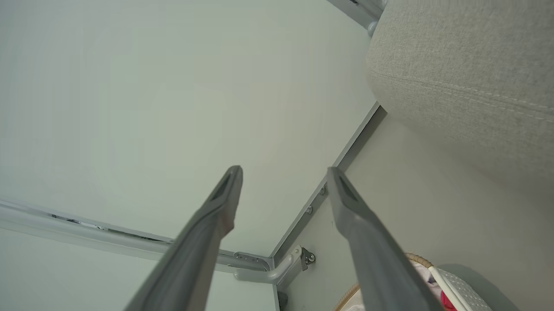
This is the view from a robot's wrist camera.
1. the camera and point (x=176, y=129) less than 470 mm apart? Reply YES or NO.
NO.
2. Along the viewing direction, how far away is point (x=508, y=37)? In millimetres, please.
Point (x=508, y=37) sits about 153 mm away.
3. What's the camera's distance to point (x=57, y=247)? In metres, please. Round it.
Depth: 0.58 m.
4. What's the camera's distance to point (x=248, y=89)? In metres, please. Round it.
Its depth is about 0.61 m.
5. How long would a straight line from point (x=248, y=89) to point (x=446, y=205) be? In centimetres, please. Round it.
Estimated: 57 cm.
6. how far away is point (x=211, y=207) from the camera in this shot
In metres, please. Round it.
Around 0.08 m.
